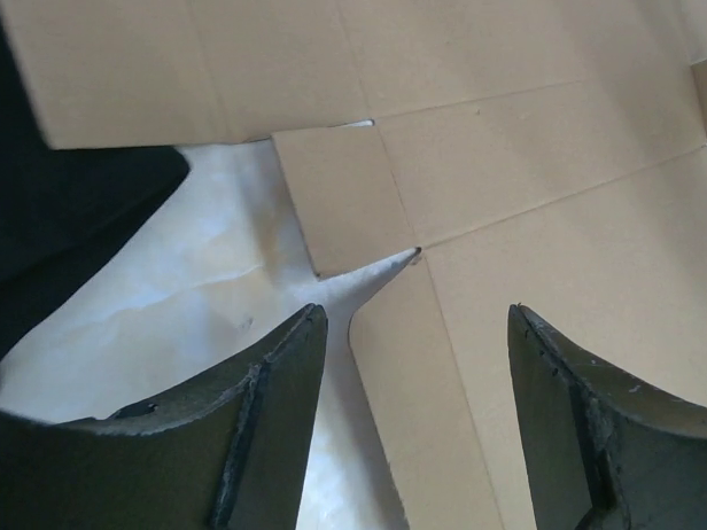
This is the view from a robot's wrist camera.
Distance from the fingertips to the black cloth seen at (33, 209): 0.115 m.
